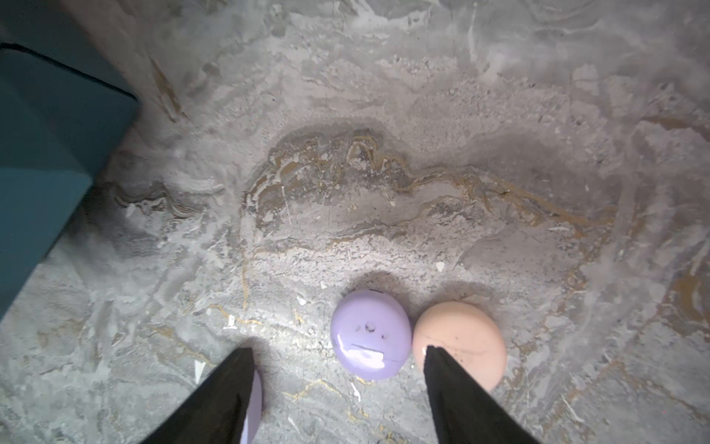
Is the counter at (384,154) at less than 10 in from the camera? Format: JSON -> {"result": true}
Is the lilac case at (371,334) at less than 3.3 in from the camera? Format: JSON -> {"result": false}
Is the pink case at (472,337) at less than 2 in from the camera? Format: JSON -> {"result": false}
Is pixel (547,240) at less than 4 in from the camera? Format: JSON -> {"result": false}
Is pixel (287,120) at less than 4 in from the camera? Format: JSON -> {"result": false}
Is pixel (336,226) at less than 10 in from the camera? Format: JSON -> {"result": true}
